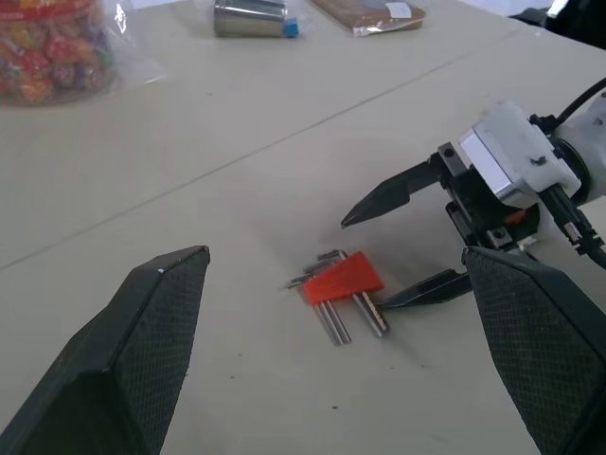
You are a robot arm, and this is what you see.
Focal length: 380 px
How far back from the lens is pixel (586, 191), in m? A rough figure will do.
0.20m.
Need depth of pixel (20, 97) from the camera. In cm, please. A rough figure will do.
35cm.
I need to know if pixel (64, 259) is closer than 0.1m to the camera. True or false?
False.
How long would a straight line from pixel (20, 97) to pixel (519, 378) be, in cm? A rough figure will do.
44cm.
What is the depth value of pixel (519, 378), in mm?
77mm.
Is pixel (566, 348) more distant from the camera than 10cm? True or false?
False.
